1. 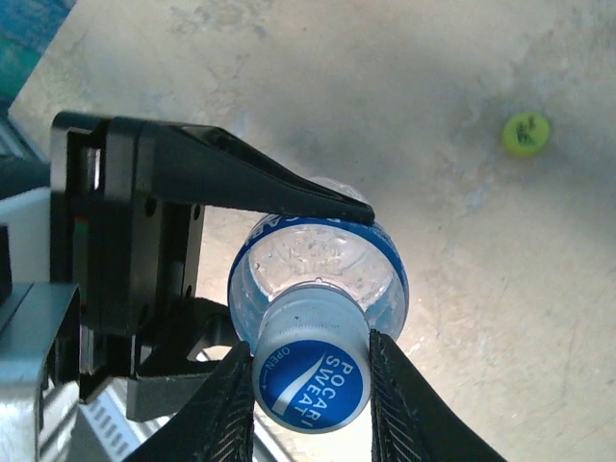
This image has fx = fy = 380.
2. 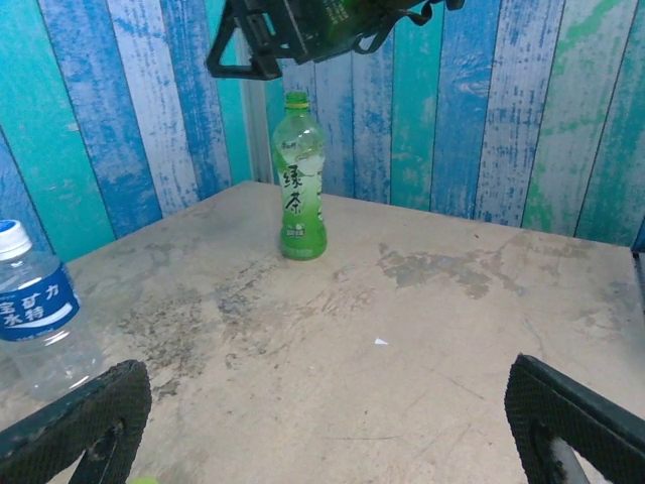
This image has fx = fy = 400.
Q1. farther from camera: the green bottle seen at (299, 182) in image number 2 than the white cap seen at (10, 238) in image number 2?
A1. yes

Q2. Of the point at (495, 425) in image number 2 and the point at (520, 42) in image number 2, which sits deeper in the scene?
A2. the point at (520, 42) in image number 2

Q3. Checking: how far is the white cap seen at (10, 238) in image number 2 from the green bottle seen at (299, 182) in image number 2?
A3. 11.8 inches

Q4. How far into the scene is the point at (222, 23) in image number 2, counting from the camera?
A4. 12.2 inches

